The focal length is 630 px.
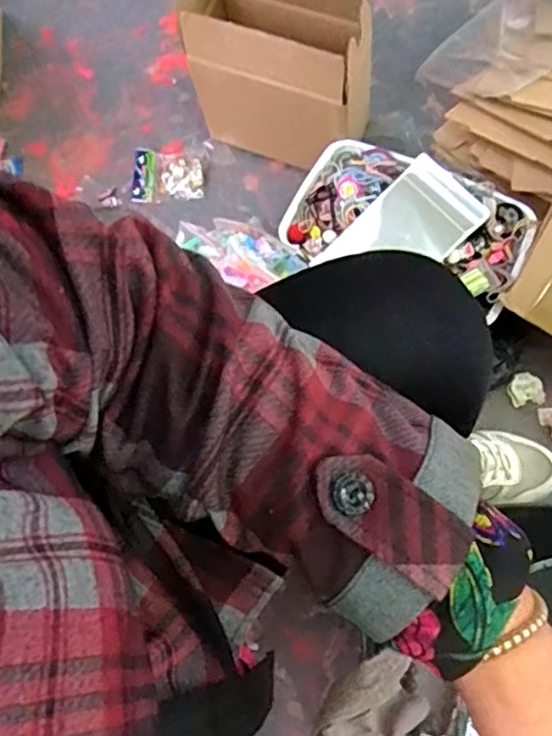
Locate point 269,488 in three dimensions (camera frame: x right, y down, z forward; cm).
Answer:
(-0.3, 5.1, 26.5)

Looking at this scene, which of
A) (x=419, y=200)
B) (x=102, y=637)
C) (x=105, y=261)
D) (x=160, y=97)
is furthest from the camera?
(x=160, y=97)

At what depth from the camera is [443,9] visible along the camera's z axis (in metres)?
1.03

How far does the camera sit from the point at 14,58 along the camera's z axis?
3.466ft

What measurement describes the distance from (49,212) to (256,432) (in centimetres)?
11.8

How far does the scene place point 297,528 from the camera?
26.3 cm

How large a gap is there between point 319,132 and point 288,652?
2.204 feet

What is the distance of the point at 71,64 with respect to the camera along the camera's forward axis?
3.563 feet

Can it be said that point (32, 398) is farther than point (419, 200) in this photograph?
No

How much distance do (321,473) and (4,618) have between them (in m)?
0.12

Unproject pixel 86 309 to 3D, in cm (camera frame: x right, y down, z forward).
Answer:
(-7.2, -2.2, 24.2)

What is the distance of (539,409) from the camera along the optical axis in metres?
0.78

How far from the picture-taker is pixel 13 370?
0.20 metres

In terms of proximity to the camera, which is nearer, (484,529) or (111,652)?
(111,652)

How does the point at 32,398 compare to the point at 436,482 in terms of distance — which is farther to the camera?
the point at 436,482

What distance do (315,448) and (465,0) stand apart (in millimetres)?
1039

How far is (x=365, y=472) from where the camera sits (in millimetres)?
258

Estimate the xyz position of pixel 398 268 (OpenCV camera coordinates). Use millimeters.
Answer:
(71, -57, 357)

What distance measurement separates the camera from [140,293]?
25.5 cm

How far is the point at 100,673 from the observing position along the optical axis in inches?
8.46

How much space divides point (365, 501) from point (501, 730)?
108mm

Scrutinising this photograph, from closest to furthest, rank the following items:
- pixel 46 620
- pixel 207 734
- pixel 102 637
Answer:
pixel 46 620, pixel 102 637, pixel 207 734
